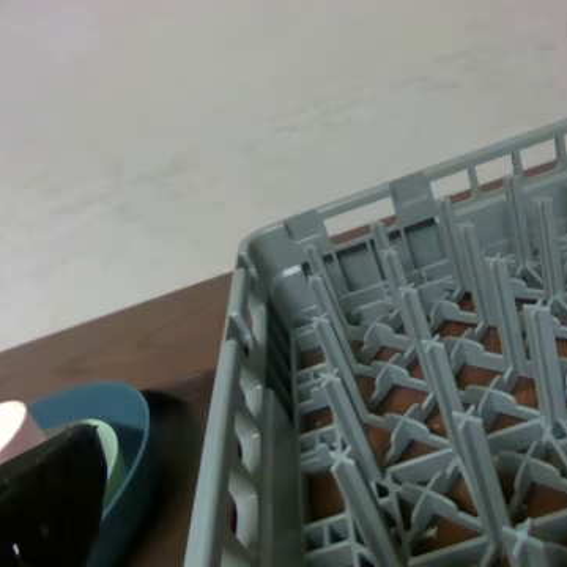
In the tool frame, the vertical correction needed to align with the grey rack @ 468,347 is 11.3 centimetres down.
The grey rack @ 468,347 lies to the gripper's right.
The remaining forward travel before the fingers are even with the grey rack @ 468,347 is 22.5 centimetres.
